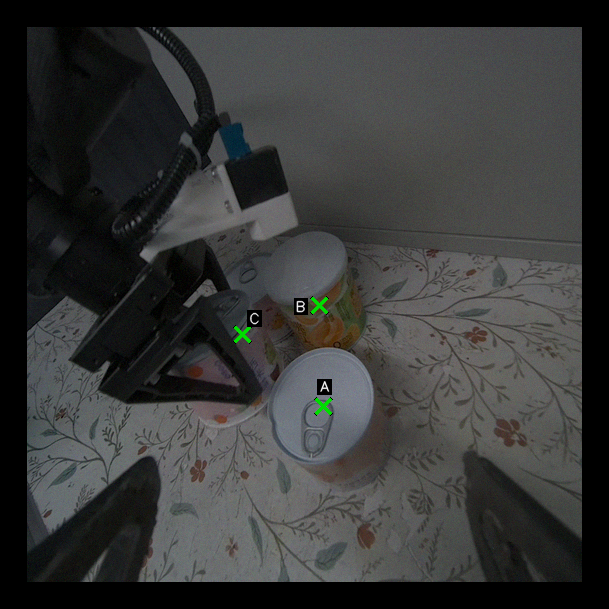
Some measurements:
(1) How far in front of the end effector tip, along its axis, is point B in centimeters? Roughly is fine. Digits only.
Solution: 16
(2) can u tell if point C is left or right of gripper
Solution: left
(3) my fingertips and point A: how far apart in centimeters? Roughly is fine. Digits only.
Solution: 11
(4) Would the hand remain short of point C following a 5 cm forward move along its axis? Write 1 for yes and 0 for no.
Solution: 1
